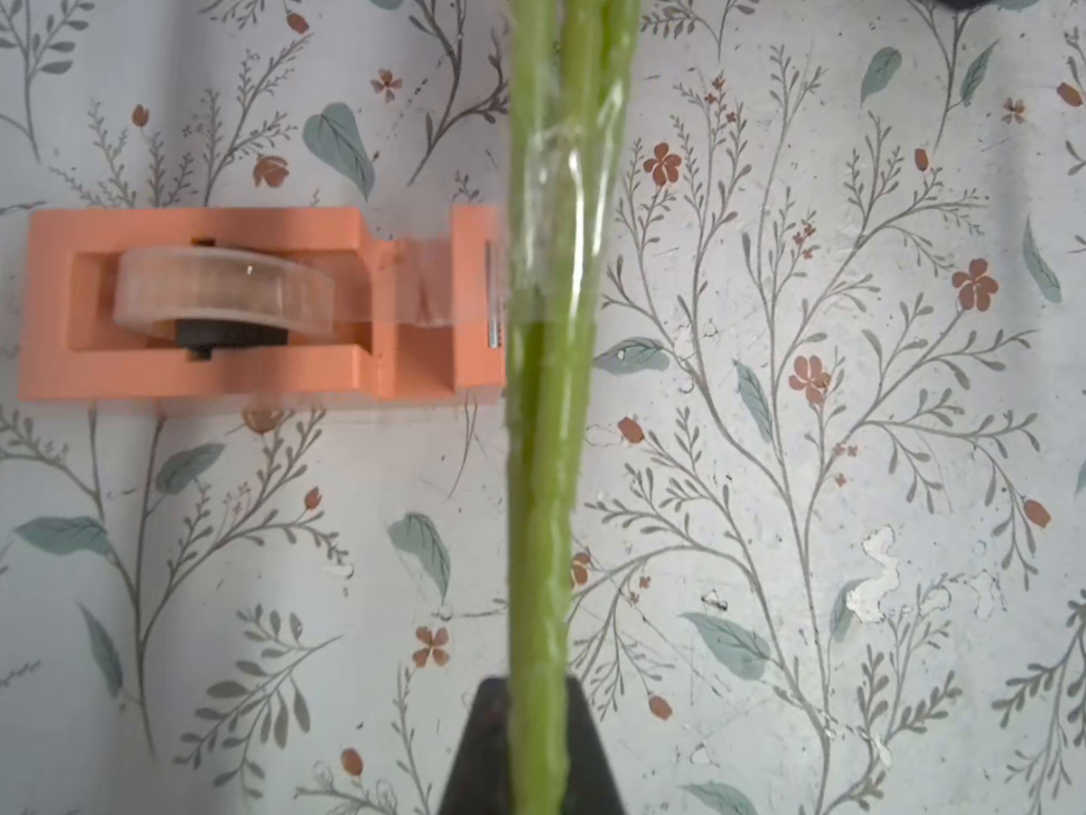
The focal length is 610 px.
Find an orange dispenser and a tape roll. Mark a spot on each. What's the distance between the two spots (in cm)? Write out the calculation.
Orange dispenser: pixel (389, 332), depth ≈ 15.1 cm
Tape roll: pixel (173, 284), depth ≈ 13.9 cm
Gap in the image plane ≈ 4.7 cm
Depth gap = 15.1 - 13.9 = 1.2 cm
Straight-line distance = √(gap in the image plane² + depth gap²) = √(4.7² + 1.2²) = 4.9 cm
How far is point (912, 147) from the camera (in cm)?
22.6
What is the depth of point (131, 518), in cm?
18.7
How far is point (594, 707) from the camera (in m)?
0.19
